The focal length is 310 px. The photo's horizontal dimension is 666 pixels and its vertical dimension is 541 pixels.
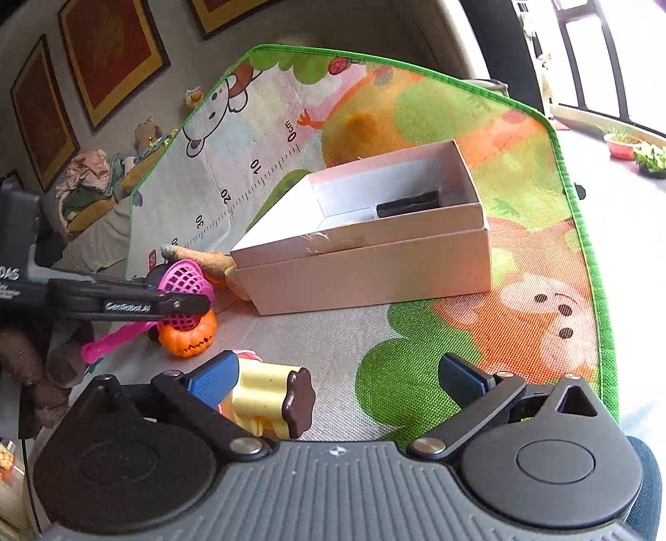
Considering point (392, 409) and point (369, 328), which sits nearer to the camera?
point (392, 409)

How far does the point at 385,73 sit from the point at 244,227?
0.36 m

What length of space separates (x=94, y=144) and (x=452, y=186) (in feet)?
6.20

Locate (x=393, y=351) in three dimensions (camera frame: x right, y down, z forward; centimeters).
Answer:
(3.6, 4.4, 18.9)

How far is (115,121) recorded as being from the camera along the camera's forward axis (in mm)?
1187

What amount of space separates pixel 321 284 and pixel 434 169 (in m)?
0.21

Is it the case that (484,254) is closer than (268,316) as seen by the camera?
Yes

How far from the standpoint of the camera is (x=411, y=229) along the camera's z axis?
0.607 ft

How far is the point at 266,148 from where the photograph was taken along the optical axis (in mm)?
547

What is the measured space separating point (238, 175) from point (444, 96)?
420mm

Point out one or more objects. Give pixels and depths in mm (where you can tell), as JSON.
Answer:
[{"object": "orange pumpkin", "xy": [190, 335], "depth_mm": 234}, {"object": "dark flower cap", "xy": [301, 403]}, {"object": "cartoon play mat", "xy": [479, 341], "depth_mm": 167}]

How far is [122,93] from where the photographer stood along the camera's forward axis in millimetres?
1109

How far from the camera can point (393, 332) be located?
0.659 feet

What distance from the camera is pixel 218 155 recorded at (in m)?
0.60

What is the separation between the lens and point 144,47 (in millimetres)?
982

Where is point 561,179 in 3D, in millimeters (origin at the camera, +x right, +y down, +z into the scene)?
(243, -109, 257)

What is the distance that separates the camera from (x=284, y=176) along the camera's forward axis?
1.736ft

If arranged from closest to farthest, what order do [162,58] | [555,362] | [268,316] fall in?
[555,362], [268,316], [162,58]
